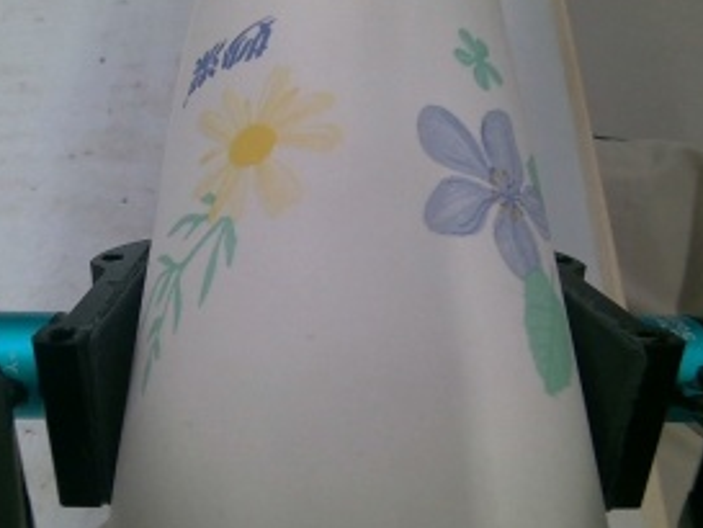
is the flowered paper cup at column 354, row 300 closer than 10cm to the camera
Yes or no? Yes.
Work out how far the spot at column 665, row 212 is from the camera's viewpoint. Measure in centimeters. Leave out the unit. 45.9
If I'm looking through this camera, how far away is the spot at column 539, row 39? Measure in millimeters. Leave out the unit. 256
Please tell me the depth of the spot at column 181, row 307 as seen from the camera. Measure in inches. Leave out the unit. 2.7
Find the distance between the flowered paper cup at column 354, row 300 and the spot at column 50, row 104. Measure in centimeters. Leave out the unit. 21.4
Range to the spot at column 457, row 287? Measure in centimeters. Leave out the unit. 6.8
